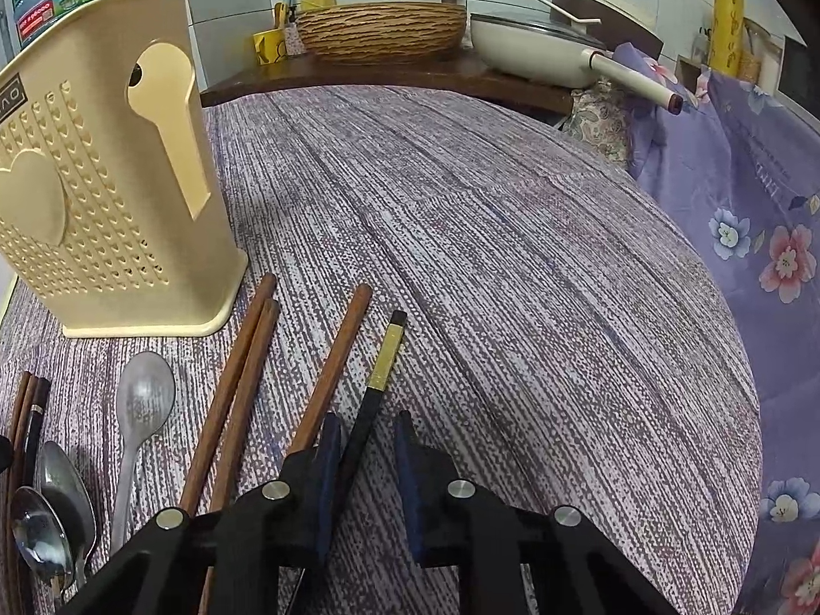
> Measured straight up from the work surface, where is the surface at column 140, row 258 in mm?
Around 51 millimetres
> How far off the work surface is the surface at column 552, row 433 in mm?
Around 0 millimetres
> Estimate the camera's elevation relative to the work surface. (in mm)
Around 125 millimetres
